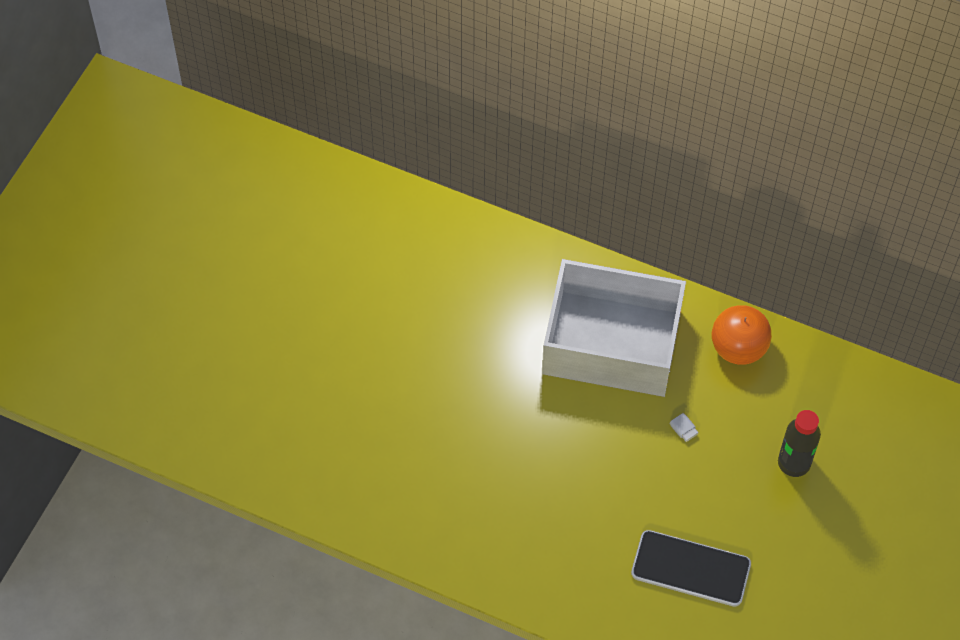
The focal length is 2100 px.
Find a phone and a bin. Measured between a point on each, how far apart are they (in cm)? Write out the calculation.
Phone: pixel (691, 568), depth ~ 279.7 cm
Bin: pixel (612, 327), depth ~ 298.5 cm
Offset in the image plane ~ 33.3 cm
Depth offset = 298.5 - 279.7 = 18.8 cm
Total distance = sqrt(offset in the image plane**2 + depth offset**2) = sqrt(33.3**2 + 18.8**2) = 38.2 cm
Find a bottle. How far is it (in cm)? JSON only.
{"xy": [799, 444], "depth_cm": 279.4}
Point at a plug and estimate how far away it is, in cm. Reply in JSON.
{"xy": [684, 427], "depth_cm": 289.7}
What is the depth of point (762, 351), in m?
2.92
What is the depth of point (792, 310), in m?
3.40
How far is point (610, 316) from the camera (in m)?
2.99
